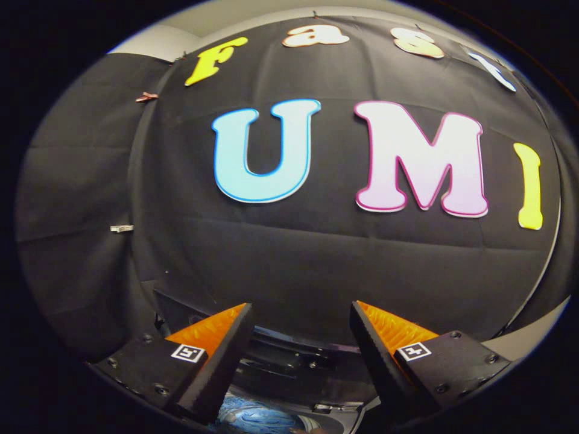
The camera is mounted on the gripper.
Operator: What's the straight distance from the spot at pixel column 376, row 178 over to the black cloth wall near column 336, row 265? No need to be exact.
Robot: 254 mm
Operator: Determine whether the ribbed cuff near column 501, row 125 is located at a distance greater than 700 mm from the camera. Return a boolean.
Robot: can't see any ribbed cuff
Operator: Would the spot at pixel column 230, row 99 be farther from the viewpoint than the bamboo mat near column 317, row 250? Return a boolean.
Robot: not in the image
